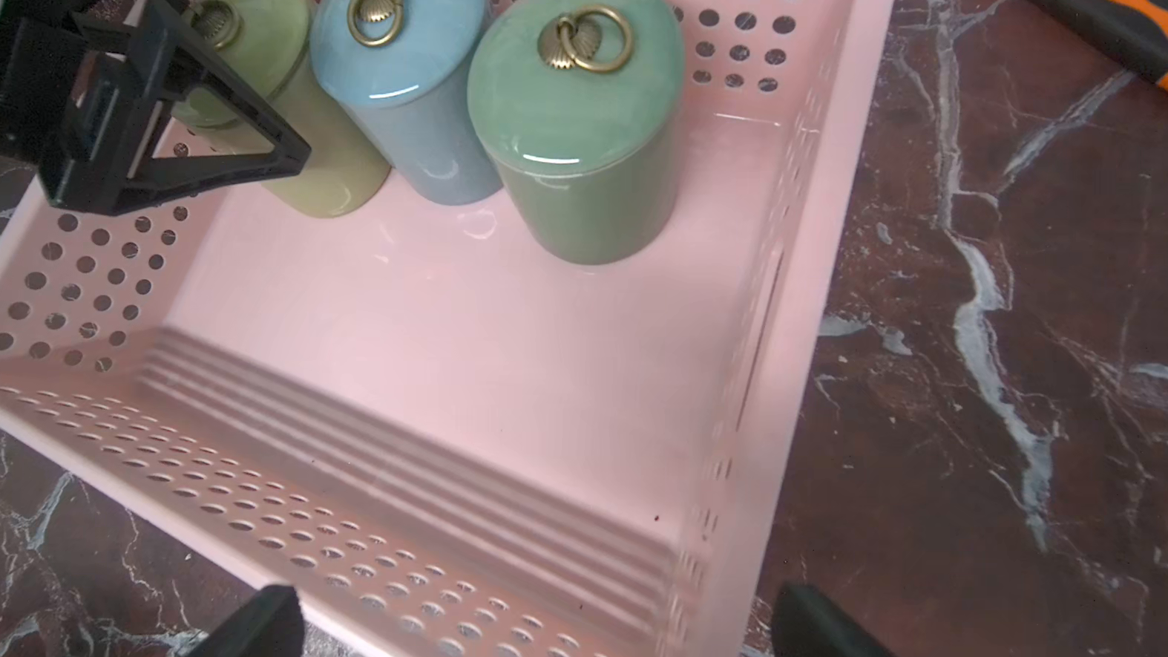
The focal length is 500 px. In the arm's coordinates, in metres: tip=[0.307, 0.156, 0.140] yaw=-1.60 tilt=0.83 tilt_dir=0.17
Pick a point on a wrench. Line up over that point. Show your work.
Wrench: pixel (1117, 4)
Where the gripper would land: (598, 560)
Error right in the image ~ 0.229 m
Error up in the image ~ 0.209 m
Image right, in the arm's axes = (cos(yaw), sin(yaw)) = (cos(-1.60), sin(-1.60)) = (-0.029, -1.000)
Image up, in the arm's axes = (-sin(yaw), cos(yaw)) = (1.000, -0.029)
Move = error right * image right + error up * image up = 0.229 * (-0.029, -1.000) + 0.209 * (1.000, -0.029) = (0.202, -0.235) m
Target = tip + move = (0.307, 0.156) + (0.202, -0.235) = (0.509, -0.079) m
Distance to move = sqrt(0.202**2 + (-0.235)**2) = 0.310 m
Lined up to begin with (within 0.02 m)? 0.310 >= 0.02, so no
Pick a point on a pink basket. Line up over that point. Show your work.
Pink basket: pixel (435, 425)
Where the gripper would land: (598, 560)
Error right in the image ~ -0.078 m
Error up in the image ~ 0.055 m
Image right, in the arm's axes = (cos(yaw), sin(yaw)) = (cos(-1.60), sin(-1.60)) = (-0.029, -1.000)
Image up, in the arm's axes = (-sin(yaw), cos(yaw)) = (1.000, -0.029)
Move = error right * image right + error up * image up = -0.078 * (-0.029, -1.000) + 0.055 * (1.000, -0.029) = (0.057, 0.076) m
Target = tip + move = (0.307, 0.156) + (0.057, 0.076) = (0.364, 0.232) m
Distance to move = sqrt(0.057**2 + 0.076**2) = 0.095 m
Lined up to begin with (within 0.02 m)? 0.095 >= 0.02, so no
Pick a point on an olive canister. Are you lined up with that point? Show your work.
Olive canister: pixel (578, 66)
Where the gripper would land: (598, 560)
Error right in the image ~ 0.008 m (measured in the arm's xy plane; from this camera angle, the point appears left of the landing spot)
Error up in the image ~ 0.147 m
Image right, in the arm's axes = (cos(yaw), sin(yaw)) = (cos(-1.60), sin(-1.60)) = (-0.029, -1.000)
Image up, in the arm's axes = (-sin(yaw), cos(yaw)) = (1.000, -0.029)
Move = error right * image right + error up * image up = 0.008 * (-0.029, -1.000) + 0.147 * (1.000, -0.029) = (0.147, -0.012) m
Target = tip + move = (0.307, 0.156) + (0.147, -0.012) = (0.454, 0.144) m
Distance to move = sqrt(0.147**2 + (-0.012)**2) = 0.147 m
Lined up (within 0.02 m)? 0.147 >= 0.02, so no
